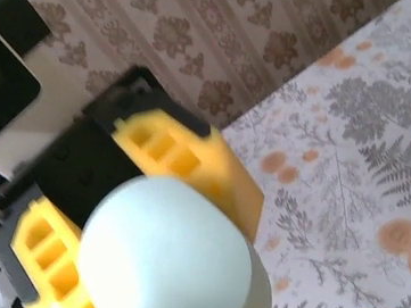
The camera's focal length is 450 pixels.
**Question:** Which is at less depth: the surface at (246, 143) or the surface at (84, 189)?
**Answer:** surface at (84, 189)

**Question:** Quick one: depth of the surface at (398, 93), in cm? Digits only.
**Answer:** 58.7

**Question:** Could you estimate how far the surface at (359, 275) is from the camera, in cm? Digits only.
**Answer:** 44.4

